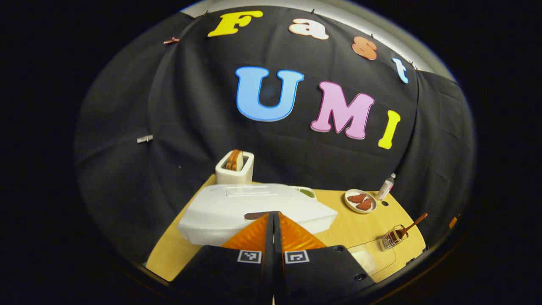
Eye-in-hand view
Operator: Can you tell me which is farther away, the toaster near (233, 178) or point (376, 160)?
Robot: point (376, 160)
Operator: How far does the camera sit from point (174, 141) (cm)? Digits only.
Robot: 60.6
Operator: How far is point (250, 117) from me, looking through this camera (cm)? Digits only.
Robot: 61.2
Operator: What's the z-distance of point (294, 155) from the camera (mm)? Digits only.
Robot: 694
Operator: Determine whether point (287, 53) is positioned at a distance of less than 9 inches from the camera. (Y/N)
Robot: N.
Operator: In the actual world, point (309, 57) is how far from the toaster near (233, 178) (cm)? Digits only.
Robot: 73.5
